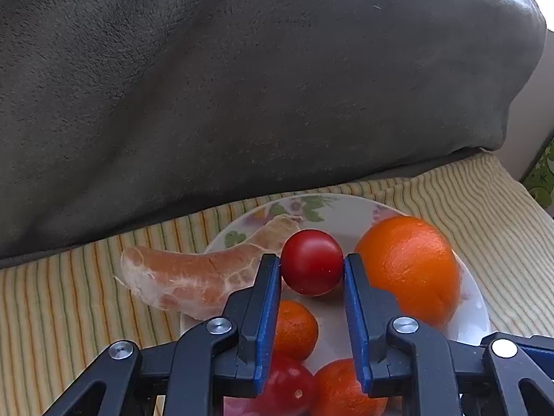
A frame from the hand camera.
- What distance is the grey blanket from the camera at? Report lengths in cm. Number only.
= 14.6
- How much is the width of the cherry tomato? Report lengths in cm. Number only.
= 2.3
